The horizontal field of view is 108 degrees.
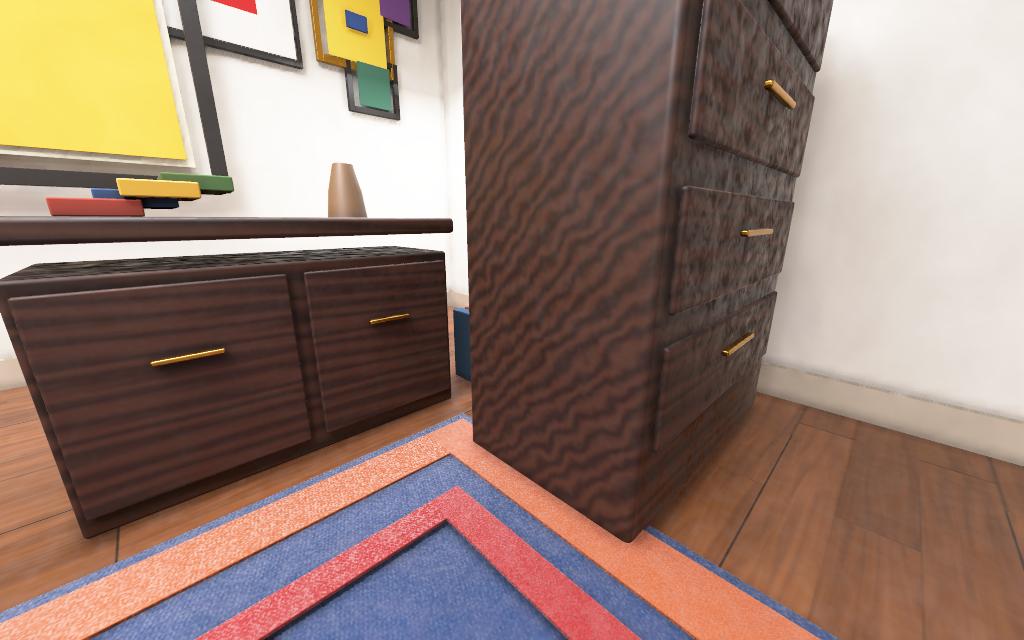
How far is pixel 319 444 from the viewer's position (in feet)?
3.621

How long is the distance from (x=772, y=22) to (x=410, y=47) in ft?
7.560

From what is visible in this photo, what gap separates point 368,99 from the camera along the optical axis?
7.321ft

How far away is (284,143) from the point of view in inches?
79.24

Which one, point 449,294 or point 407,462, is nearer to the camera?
point 407,462

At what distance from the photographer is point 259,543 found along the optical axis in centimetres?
76.0

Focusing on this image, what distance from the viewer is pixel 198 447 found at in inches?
35.05

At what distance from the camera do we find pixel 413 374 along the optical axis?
1.273 m

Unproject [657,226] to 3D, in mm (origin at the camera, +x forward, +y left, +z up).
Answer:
(599, -234, 150)

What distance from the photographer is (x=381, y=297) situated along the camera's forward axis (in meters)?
1.140

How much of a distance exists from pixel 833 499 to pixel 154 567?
1.489 metres

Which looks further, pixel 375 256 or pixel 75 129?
pixel 75 129

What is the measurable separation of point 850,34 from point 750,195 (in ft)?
2.795

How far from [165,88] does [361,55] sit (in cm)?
98.8

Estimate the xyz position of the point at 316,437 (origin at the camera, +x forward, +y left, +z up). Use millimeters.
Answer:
(1093, 575, -345)

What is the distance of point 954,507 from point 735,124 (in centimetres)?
106.0

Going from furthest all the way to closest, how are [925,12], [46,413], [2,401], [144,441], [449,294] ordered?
[449,294]
[2,401]
[925,12]
[144,441]
[46,413]

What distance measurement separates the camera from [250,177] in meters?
1.939

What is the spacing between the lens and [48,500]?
0.910m

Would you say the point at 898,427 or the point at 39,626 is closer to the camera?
the point at 39,626

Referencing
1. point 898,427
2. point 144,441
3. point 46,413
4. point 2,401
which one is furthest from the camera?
point 2,401

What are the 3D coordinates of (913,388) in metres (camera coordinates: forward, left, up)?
(1.193, -1.287, -0.220)

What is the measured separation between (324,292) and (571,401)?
2.380ft
